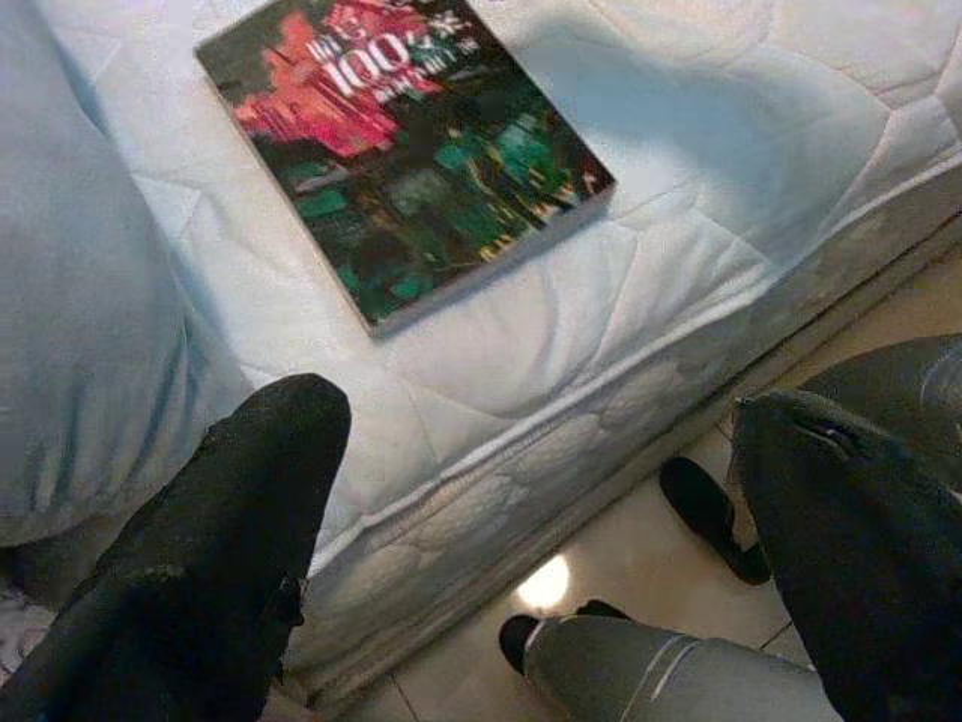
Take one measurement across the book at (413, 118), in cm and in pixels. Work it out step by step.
Real size ≈ 14.5 cm
Endpoints: (291, 199), (510, 56)
Size in pixels = sqrt((510 - 291)^2 + (199 - 56)^2) = 262 px
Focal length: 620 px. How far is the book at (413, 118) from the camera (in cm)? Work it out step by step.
Depth = focal length * real size / size in pixels = 620 * 14.5 / 262 = 34.3 cm
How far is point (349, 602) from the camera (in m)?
0.363
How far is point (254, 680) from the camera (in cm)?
7.1
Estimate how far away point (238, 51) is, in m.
0.345
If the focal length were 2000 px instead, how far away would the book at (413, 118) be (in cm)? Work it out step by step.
Depth = focal length * real size / size in pixels = 2000 * 14.5 / 262 = 110.7 cm
